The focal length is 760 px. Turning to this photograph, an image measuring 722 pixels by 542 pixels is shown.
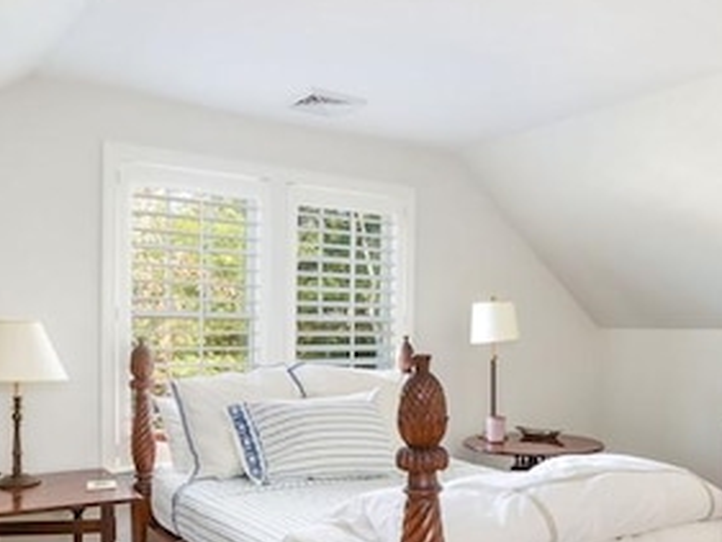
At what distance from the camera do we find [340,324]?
13.3 ft

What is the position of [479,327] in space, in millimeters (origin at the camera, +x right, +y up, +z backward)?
(658, -317, -4134)

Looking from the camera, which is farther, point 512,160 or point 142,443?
point 512,160

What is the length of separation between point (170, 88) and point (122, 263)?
801 millimetres

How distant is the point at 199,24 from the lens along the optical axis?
9.02 ft

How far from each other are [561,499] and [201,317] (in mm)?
2146

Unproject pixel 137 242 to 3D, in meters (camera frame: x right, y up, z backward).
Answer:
(-1.00, 0.12, -3.52)

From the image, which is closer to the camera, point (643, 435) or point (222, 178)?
point (222, 178)

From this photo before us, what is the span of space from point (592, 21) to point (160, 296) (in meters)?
2.19

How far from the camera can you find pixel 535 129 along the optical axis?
157 inches

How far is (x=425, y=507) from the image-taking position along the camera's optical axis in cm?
160

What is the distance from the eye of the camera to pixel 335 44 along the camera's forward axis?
2.90m

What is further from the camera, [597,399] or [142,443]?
[597,399]

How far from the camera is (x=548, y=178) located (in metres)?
4.22

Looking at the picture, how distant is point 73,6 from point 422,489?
6.31 feet

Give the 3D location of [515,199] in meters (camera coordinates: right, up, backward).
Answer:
(0.94, 0.42, -4.56)

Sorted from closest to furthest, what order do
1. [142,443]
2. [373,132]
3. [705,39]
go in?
[705,39] < [142,443] < [373,132]

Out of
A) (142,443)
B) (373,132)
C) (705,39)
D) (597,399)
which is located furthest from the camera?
(597,399)

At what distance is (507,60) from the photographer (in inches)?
118

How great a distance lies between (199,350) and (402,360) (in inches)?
42.8

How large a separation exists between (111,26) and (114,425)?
1.66m

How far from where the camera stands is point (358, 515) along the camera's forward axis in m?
1.94

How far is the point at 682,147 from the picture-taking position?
11.4ft
